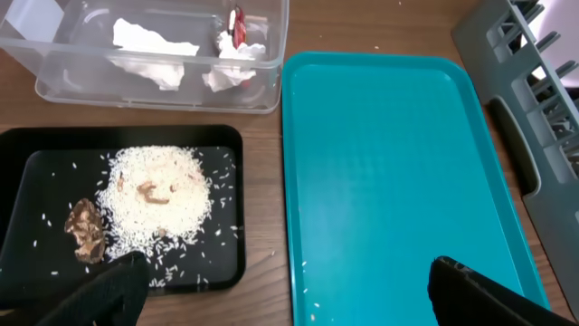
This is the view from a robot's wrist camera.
1. In which lateral direction, left or right, does the red wrapper at pixel <237, 22> sit relative to the gripper?
left
2. How far ahead of your fingertips is the red wrapper at pixel <237, 22>, counting only the way the gripper faces?
15.0 inches
3. whats the distance to the black tray at pixel <26, 144> from the gripper fingers
15.6 inches
